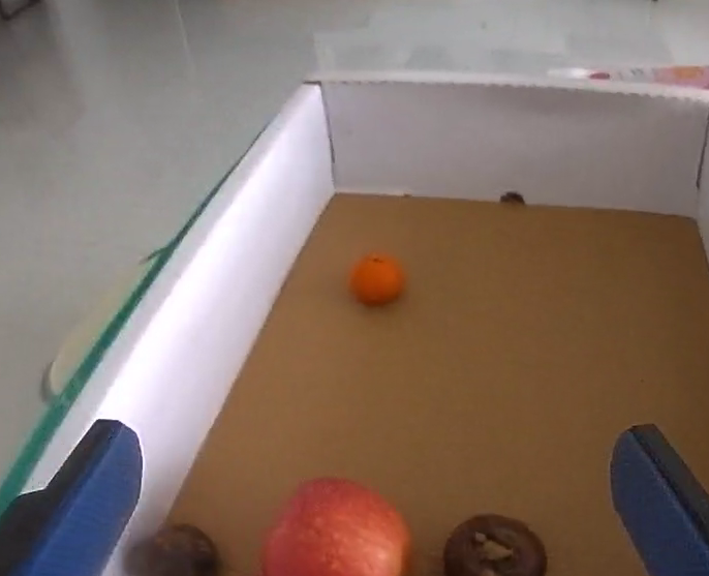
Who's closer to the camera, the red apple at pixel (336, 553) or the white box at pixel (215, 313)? The red apple.
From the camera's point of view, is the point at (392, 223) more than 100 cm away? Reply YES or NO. NO.
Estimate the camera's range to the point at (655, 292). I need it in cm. Roughly 39.0 cm.
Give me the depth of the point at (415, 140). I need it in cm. Roughly 46.7 cm.
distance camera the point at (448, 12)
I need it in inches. Roughly 87.6 in.
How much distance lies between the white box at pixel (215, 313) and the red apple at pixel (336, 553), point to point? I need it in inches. Roughly 6.4 in.
